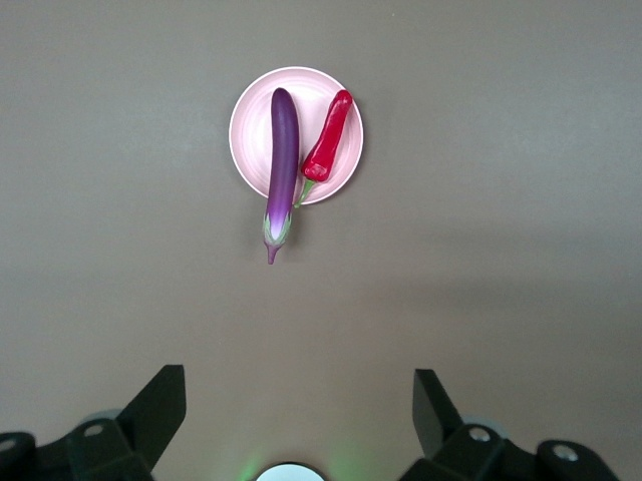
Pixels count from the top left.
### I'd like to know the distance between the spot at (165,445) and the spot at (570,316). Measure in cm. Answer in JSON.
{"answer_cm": 67.1}

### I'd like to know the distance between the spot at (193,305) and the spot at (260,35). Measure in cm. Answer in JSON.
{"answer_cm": 43.5}

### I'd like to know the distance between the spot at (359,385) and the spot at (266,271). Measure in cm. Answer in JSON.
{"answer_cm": 25.2}

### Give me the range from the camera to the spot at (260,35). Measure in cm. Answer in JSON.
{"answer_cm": 57.0}

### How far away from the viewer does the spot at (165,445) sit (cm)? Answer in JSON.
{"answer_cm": 13.2}

